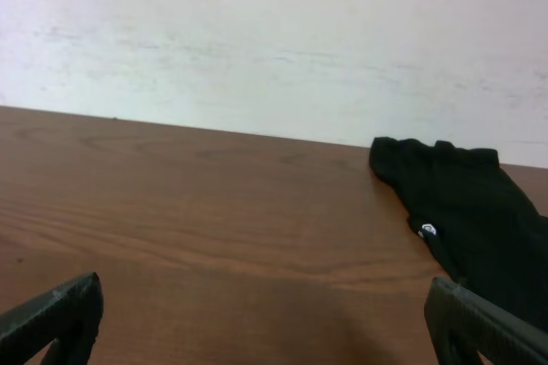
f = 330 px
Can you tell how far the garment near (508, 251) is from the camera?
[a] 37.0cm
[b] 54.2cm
a
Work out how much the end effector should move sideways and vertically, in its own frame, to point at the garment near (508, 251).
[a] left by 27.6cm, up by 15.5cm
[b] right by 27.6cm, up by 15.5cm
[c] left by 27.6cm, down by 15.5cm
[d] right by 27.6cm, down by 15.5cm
d
